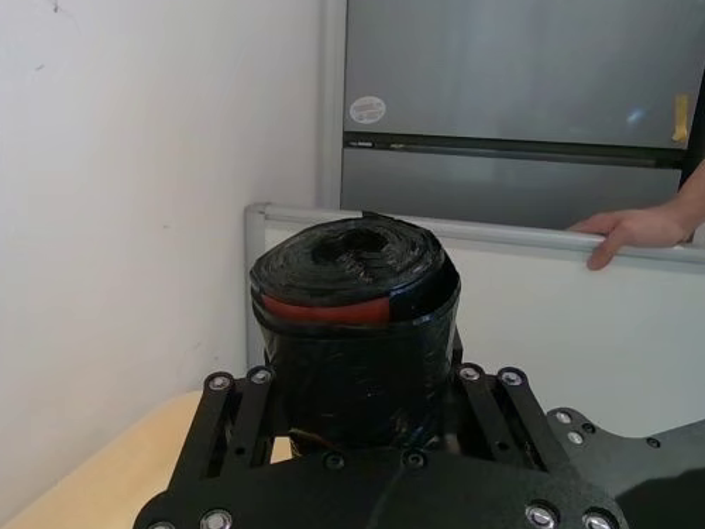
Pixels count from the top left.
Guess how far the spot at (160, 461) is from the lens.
0.530m
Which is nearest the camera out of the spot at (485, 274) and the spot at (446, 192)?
the spot at (485, 274)
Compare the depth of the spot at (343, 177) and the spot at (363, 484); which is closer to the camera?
the spot at (363, 484)
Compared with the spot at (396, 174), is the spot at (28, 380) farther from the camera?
no
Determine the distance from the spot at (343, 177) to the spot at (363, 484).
0.940m
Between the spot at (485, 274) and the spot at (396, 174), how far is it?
0.373m
